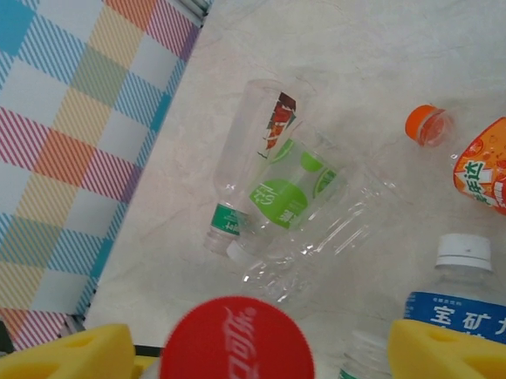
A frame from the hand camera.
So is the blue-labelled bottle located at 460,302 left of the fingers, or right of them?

right

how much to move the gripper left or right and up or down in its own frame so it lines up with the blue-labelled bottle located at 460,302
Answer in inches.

right by 4.5, down by 2.3

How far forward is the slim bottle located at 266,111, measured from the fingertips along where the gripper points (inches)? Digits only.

12.3

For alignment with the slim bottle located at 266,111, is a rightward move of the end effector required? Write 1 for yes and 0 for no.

1

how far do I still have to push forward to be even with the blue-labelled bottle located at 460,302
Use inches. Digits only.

3.2

